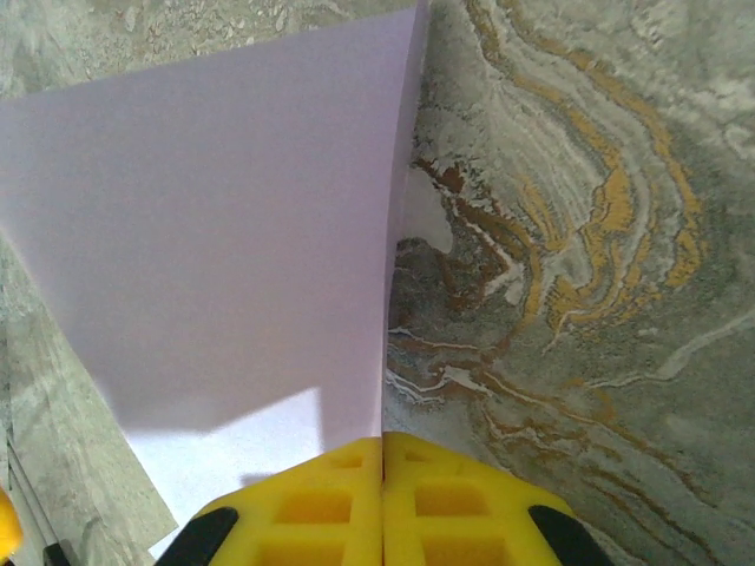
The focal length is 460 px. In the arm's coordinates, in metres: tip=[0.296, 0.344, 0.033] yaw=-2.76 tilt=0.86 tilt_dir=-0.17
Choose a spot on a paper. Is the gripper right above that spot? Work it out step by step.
Paper: pixel (201, 209)
Spot straight below the gripper: (428, 438)
Gap right in the image ~ -0.064 m
Gap up in the image ~ 0.057 m
Image right, in the arm's axes = (cos(yaw), sin(yaw)) = (cos(-2.76), sin(-2.76)) = (-0.928, -0.372)
Image up, in the arm's axes = (-sin(yaw), cos(yaw)) = (0.372, -0.928)
Move = gap right * image right + gap up * image up = -0.064 * (-0.928, -0.372) + 0.057 * (0.372, -0.928) = (0.081, -0.029) m
Goal = tip + move = (0.296, 0.344) + (0.081, -0.029) = (0.377, 0.315) m
Distance to move = sqrt(0.081**2 + (-0.029)**2) = 0.086 m
Lined up (within 0.02 m)? 0.086 >= 0.02, so no
